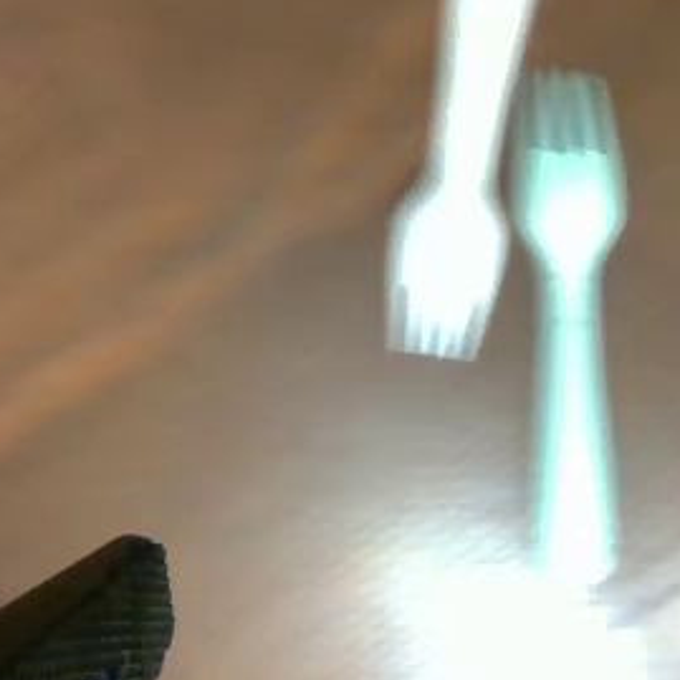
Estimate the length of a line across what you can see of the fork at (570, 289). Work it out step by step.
Physical size ≈ 16.0 cm
Edges: (570, 74), (570, 582)
Size in the image = 582 - 74 = 508 px
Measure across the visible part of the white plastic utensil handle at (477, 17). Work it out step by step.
Physical size ≈ 2.5 cm
Edges: (442, 14), (527, 23)
Size in the image = √((527 - 442)² + (23 - 14)²) = 85 px
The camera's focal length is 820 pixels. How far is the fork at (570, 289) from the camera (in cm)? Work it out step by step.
Distance = focal length · physical size / size in the image = 820 · 16.0 / 508 = 25.8 cm
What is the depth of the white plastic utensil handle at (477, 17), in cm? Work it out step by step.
Distance = focal length · physical size / size in the image = 820 · 2.5 / 85 = 24.1 cm
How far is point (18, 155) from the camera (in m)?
0.250
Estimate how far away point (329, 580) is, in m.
0.270
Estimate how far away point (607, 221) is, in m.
0.246
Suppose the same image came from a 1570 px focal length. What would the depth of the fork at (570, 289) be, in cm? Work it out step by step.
Distance = focal length · physical size / size in the image = 1570 · 16.0 / 508 = 49.4 cm
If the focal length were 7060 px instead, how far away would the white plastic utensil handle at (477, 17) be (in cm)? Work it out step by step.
Distance = focal length · physical size / size in the image = 7060 · 2.5 / 85 = 207.6 cm
